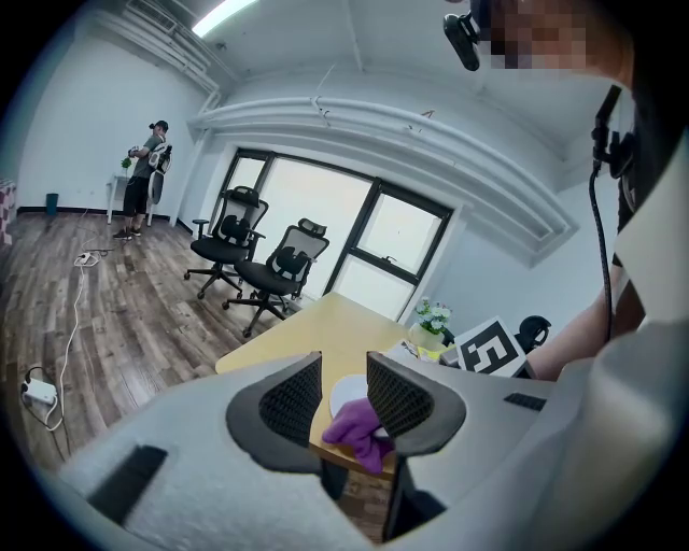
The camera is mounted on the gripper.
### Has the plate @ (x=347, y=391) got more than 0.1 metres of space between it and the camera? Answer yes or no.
yes

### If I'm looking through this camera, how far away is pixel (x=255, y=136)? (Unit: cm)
roughly 181.4 centimetres

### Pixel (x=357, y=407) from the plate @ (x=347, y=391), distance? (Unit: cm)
roughly 11.0 centimetres

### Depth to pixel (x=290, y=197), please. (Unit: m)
roughly 2.101 metres

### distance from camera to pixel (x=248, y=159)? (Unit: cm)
roughly 223.8 centimetres

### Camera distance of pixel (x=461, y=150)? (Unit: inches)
roughly 37.6 inches

